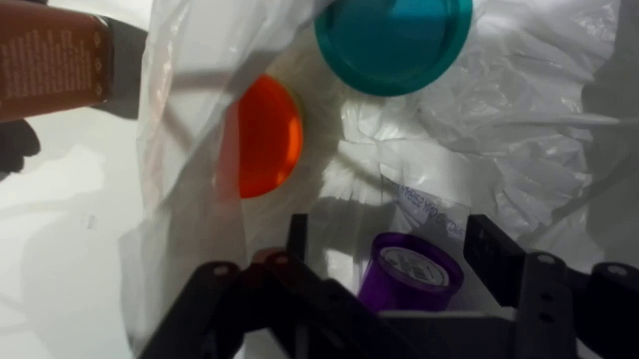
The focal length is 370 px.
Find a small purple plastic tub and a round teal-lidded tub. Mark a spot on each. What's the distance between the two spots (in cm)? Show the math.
Small purple plastic tub: pixel (387, 294), depth ≈ 17.5 cm
Round teal-lidded tub: pixel (394, 45), depth ≈ 12.5 cm
Difference across the image ≈ 10.1 cm
Depth difference = 17.5 - 12.5 = 5.0 cm
Distance = sqrt(difference across the image^2 + depth difference^2) = sqrt(10.1^2 + 5.0^2) = 11.3 cm
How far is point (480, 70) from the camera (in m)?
0.169
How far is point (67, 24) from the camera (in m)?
0.151
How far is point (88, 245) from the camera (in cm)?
22.8
